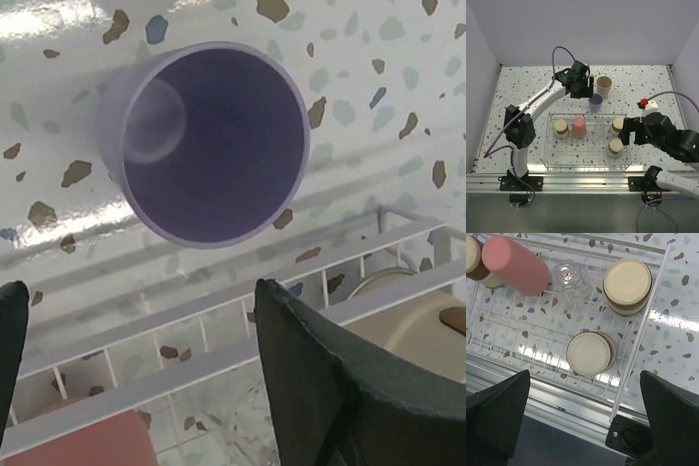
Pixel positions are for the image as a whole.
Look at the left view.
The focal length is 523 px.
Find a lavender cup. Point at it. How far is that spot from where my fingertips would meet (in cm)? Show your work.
Where the fingertips would meet: at (142, 289), depth ≈ 14.8 cm
Lavender cup: at (206, 143), depth ≈ 27.2 cm
Forward = object depth - fingertip depth = 27.2 - 14.8 = 12.4 cm
Right of the fingertips ≈ 2.6 cm
Down from the fingertips ≈ -5.5 cm
Distance = sqrt(forward^2 + right^2 + down^2) = sqrt(12.4^2 + 2.6^2 + (-5.5)^2) = 13.8 cm
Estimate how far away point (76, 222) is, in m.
0.294
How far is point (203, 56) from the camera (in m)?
0.202
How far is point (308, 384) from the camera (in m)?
0.097
